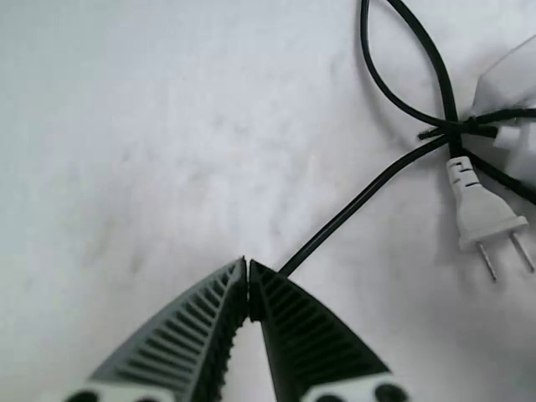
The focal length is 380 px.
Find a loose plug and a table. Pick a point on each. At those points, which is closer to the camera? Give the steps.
Loose plug: pixel (481, 219), depth ≈ 13.2 cm
Table: pixel (126, 126), depth ≈ 17.8 cm
Comparison: 13.2 < 17.8
Answer: loose plug
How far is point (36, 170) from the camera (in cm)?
18.0
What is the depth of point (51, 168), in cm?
17.9
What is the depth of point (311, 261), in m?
0.15
